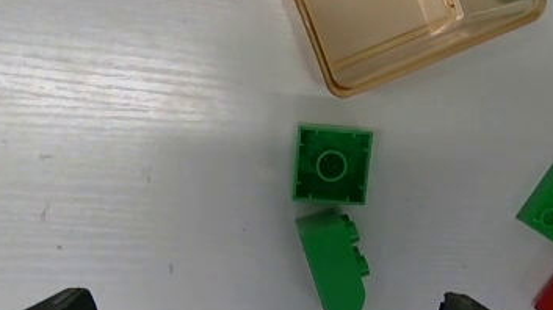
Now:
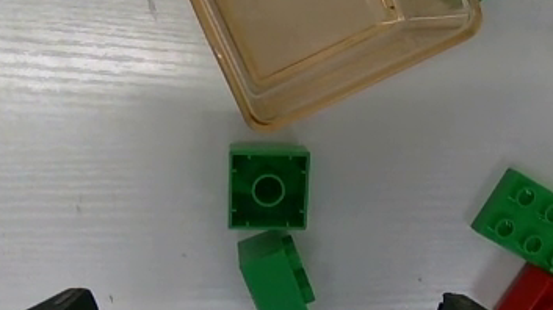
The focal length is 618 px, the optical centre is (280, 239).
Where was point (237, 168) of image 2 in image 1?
[304, 142]
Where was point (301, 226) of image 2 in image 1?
[360, 201]
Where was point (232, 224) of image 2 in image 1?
[296, 196]
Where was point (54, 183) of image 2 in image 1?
[128, 153]
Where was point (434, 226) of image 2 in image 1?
[482, 214]
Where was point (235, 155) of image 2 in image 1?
[304, 130]
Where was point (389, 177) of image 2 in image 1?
[441, 165]
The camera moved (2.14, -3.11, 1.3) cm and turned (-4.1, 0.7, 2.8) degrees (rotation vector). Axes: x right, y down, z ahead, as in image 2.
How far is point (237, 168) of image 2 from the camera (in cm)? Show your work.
Match in image 1: (304, 142)
Lens distortion: small
With the camera's turn undone = (304, 142) rotated by (4.1, -0.7, -2.8) degrees = (291, 95)
Shift in y = 95 - 168 = -73 px
Pixels from centre = 95 - 239 = -144 px
Depth = (focal length * move down - pixels from centre * move ahead) / shift = (618 * (-3.11) - (-144) * 1.3) / (-73) = (-1921.98 - (-187.2)) / (-73) = -1734.78 / (-73) = 23.8 cm
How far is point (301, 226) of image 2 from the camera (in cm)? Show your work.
Match in image 1: (360, 201)
Lens distortion: small
With the camera's turn undone = (360, 201) rotated by (4.1, -0.7, -2.8) degrees = (350, 153)
Shift in y = 153 - 226 = -73 px
Pixels from centre = 153 - 239 = -86 px
Depth = (focal length * move down - pixels from centre * move ahead) / shift = (618 * (-3.11) - (-86) * 1.3) / (-73) = (-1921.98 - (-111.8)) / (-73) = -1810.18 / (-73) = 24.8 cm
